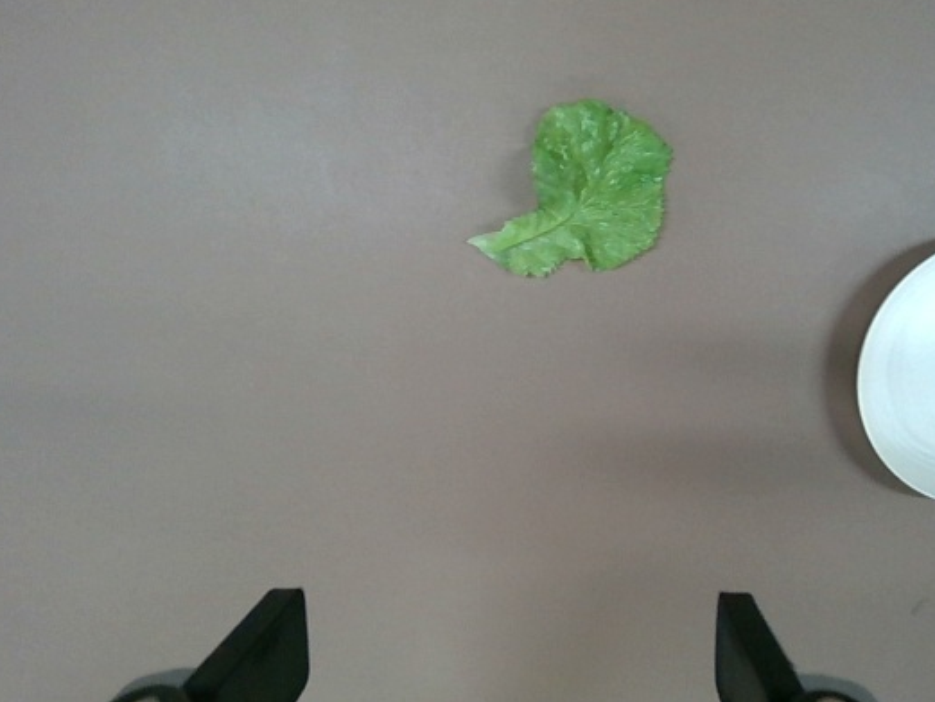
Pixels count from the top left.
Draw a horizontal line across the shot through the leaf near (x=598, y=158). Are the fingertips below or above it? below
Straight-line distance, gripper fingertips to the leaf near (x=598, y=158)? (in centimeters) 44.3 centimetres
